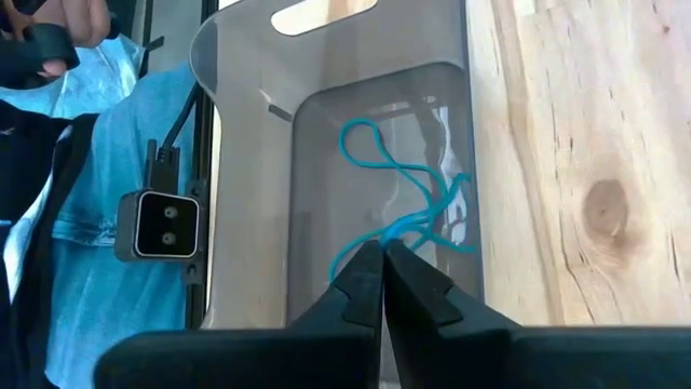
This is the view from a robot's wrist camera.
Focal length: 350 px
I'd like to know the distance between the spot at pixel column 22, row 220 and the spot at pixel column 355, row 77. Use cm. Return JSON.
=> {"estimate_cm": 45.7}
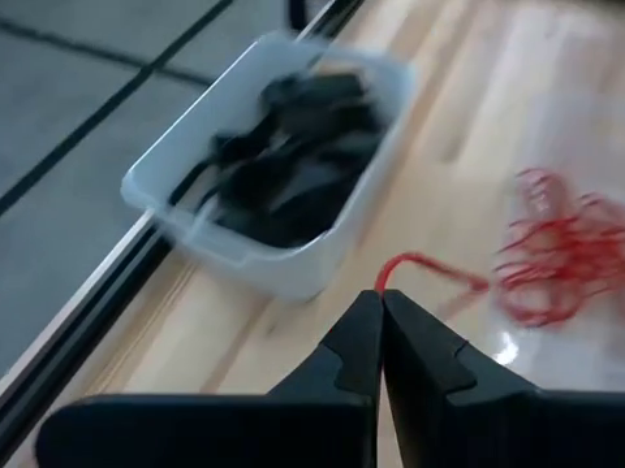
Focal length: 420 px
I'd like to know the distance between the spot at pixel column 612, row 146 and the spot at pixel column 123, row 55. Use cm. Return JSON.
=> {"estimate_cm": 225.0}
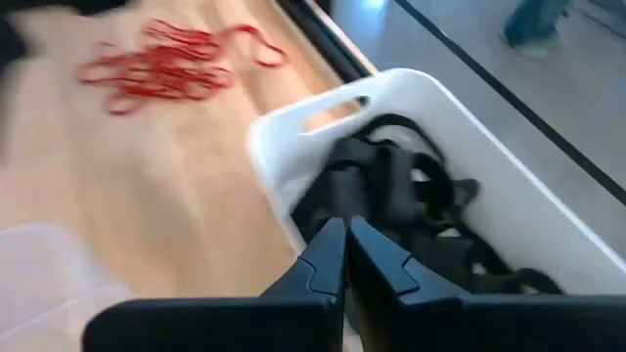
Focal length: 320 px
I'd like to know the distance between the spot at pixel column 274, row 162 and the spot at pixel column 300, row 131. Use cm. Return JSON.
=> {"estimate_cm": 2.7}
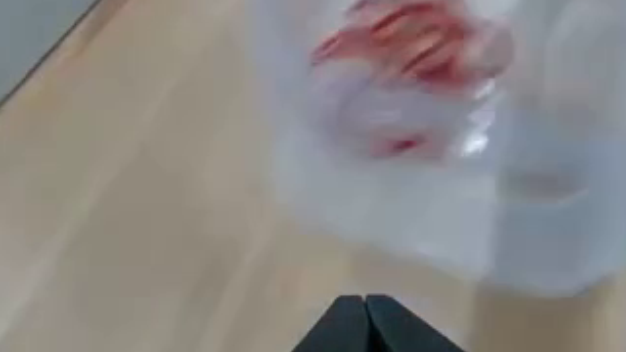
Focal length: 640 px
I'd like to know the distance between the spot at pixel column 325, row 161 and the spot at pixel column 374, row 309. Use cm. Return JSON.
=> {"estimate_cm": 14.7}
